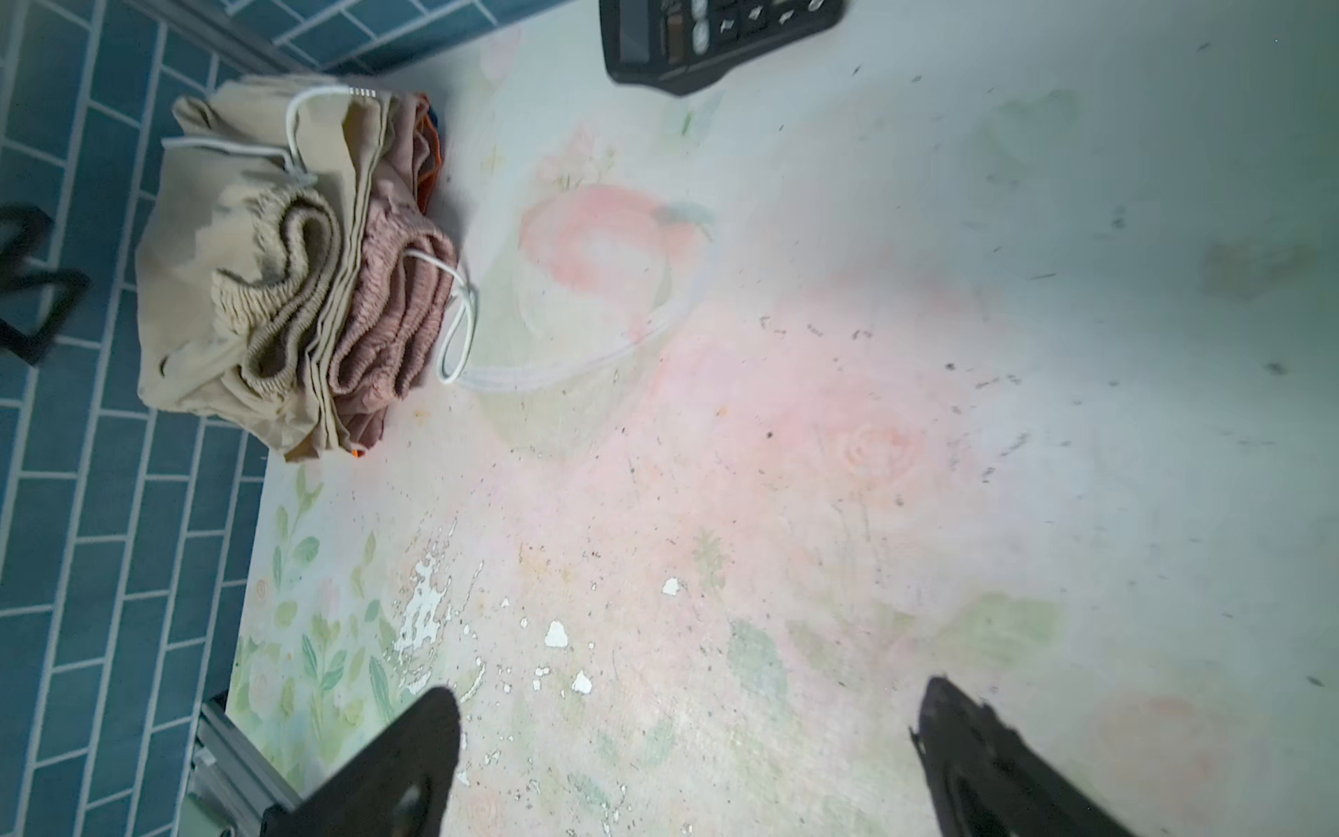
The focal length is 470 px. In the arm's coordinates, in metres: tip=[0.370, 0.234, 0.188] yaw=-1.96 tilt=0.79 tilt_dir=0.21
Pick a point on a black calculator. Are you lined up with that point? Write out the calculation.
Black calculator: pixel (717, 33)
Going straight down, the gripper lands at: (840, 586)
Gap right in the image ~ -0.049 m
Gap up in the image ~ 0.303 m
Image right, in the arm's axes = (cos(yaw), sin(yaw)) = (cos(-1.96), sin(-1.96)) = (-0.379, -0.925)
Image up, in the arm's axes = (-sin(yaw), cos(yaw)) = (0.925, -0.379)
Move = gap right * image right + gap up * image up = -0.049 * (-0.379, -0.925) + 0.303 * (0.925, -0.379) = (0.299, -0.070) m
Goal = tip + move = (0.370, 0.234) + (0.299, -0.070) = (0.669, 0.164) m
Distance to move = sqrt(0.299**2 + (-0.070)**2) = 0.307 m
Lined up (within 0.02 m)? 0.307 >= 0.02, so no
